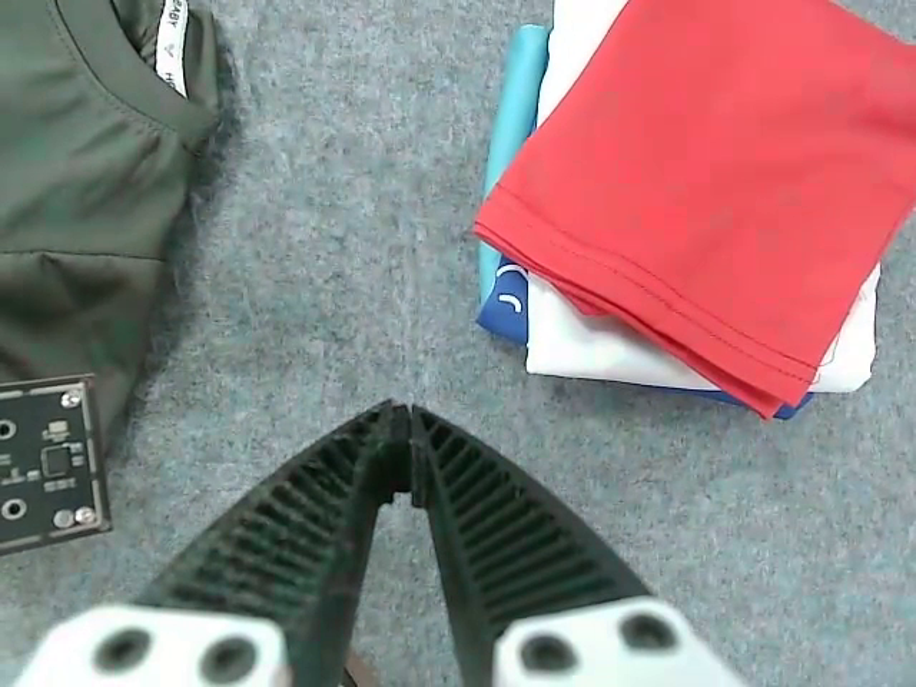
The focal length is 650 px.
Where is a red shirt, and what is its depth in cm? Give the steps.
Position in the image: (714, 185)
Endpoints: (578, 81), (880, 256)
Apparent size = sqrt((880 - 578)**2 + (256 - 81)**2) = 349 px
True size ~ 14.0 cm
Depth = focal length * true size / apparent size = 650 * 14.0 / 349 = 26.1 cm
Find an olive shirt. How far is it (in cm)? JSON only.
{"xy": [88, 171], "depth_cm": 25.9}
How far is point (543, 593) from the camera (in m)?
0.087
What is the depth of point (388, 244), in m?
0.301
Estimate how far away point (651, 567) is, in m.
0.314
